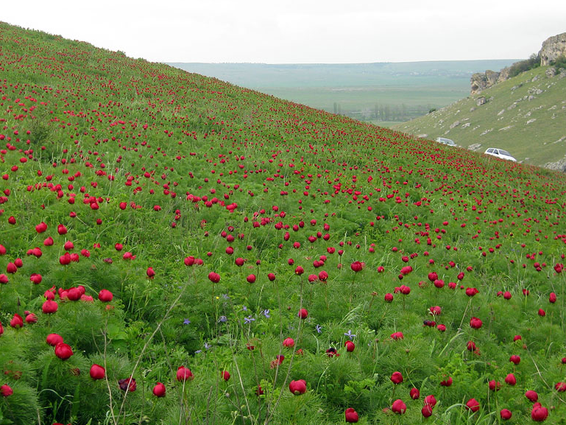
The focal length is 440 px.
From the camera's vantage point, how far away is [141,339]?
3829 mm

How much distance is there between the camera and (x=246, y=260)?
5.81 meters

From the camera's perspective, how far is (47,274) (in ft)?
13.2

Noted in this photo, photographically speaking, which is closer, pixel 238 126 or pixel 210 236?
pixel 210 236

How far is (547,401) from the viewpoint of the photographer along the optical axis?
354cm

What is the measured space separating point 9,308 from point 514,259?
27.4 ft

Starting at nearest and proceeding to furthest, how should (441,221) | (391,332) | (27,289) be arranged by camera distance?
(27,289) < (391,332) < (441,221)

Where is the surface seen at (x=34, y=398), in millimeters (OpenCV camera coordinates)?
(-1410, 1058, 2424)

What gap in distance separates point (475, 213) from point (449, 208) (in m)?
0.69

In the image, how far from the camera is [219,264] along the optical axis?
5549 millimetres

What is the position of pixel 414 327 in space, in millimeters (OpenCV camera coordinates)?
(1288, 1145, 4697)

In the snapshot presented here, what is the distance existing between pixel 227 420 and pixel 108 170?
5994mm

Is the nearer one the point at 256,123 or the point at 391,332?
the point at 391,332

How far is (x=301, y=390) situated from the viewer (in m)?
3.04

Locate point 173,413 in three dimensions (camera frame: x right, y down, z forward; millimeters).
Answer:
(-732, 1324, 2927)

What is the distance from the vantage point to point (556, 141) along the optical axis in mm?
53260

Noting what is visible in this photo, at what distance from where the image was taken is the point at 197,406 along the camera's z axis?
3.02 metres

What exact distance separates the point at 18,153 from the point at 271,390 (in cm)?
671

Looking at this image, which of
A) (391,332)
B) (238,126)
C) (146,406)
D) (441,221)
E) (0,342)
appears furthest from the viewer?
(238,126)

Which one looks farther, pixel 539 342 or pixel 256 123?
pixel 256 123

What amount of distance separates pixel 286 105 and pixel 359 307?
62.5 feet

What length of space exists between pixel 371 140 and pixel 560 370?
15.0 meters

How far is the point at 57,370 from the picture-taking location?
2733 millimetres
